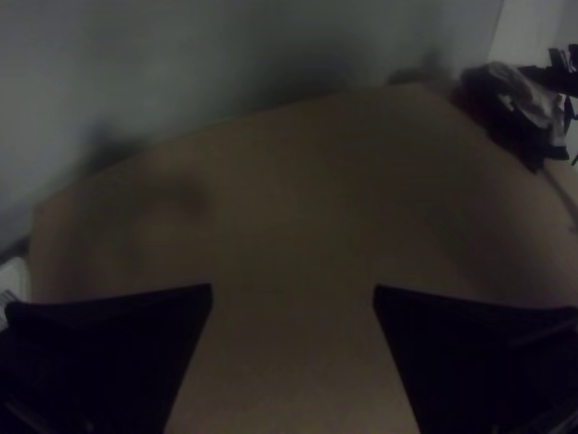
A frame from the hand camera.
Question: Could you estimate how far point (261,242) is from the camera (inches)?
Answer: 12.8 inches

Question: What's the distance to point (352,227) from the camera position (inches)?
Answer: 13.3 inches

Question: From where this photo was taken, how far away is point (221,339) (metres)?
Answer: 0.256 metres

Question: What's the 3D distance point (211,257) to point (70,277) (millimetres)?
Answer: 215 millimetres

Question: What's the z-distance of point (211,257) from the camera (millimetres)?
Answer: 313 millimetres

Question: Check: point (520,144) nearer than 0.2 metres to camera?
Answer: no

